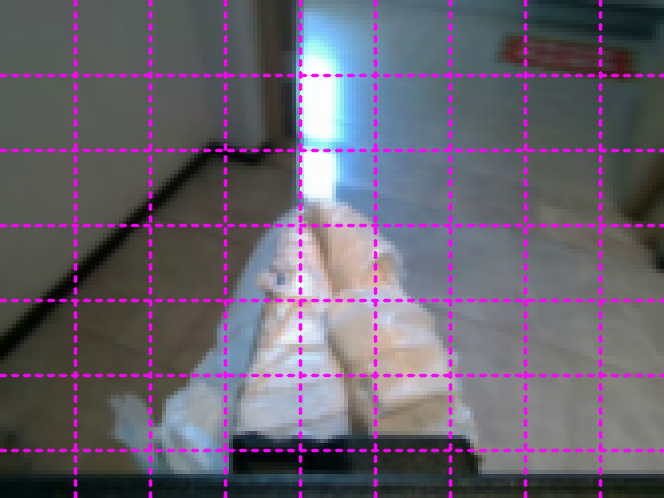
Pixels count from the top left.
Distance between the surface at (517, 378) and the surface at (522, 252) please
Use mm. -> distance from the surface at (517, 378) to the surface at (522, 252) is roughly 409 millimetres
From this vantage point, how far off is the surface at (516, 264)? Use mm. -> The surface at (516, 264) is at a depth of 1243 millimetres.
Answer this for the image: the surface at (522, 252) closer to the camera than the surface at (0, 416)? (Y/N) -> N
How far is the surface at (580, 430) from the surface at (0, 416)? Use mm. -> The surface at (580, 430) and the surface at (0, 416) are 1186 millimetres apart.
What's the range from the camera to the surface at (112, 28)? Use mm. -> In camera coordinates, the surface at (112, 28) has a depth of 1014 millimetres.
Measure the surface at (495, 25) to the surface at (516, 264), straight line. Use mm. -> Measured point to point, the surface at (495, 25) and the surface at (516, 264) are 1893 millimetres apart.
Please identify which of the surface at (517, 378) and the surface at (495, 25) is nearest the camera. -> Comparing the surface at (517, 378) with the surface at (495, 25), the nearer to the camera is the surface at (517, 378).
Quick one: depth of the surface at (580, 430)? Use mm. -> The distance between the lens and the surface at (580, 430) is 922 millimetres.
